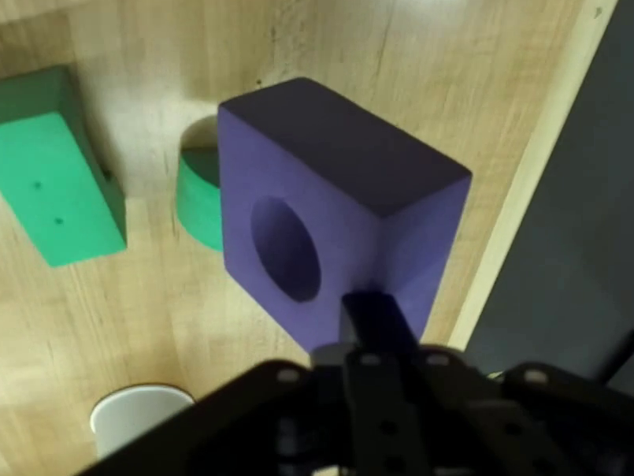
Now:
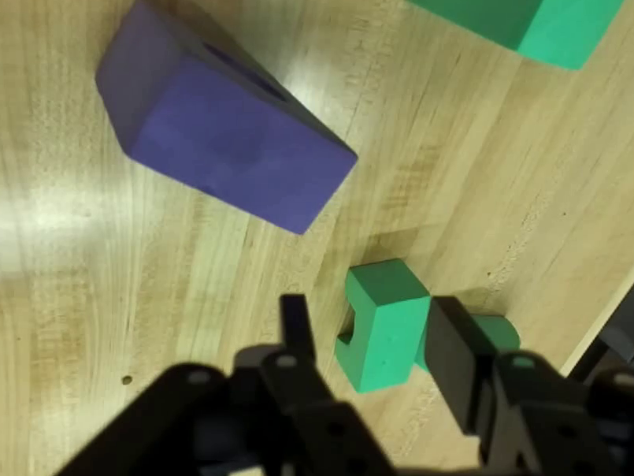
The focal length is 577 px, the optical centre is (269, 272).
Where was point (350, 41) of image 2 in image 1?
out of view
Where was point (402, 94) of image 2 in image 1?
out of view
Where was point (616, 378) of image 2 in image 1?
on the gripper
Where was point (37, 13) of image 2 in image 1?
out of view
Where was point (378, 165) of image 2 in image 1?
out of view
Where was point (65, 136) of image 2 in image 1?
out of view
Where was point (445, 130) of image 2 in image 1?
out of view
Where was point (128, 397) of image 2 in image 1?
out of view
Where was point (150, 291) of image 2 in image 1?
out of view
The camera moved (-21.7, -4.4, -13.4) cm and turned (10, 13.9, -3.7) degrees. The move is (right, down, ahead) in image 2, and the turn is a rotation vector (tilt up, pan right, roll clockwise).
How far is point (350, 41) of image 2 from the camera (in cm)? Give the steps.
In image 1: out of view, so can't triangulate
Depth by eye ≈ 26.0 cm
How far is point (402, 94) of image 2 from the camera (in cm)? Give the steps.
In image 1: out of view, so can't triangulate
Depth by eye ≈ 28.6 cm
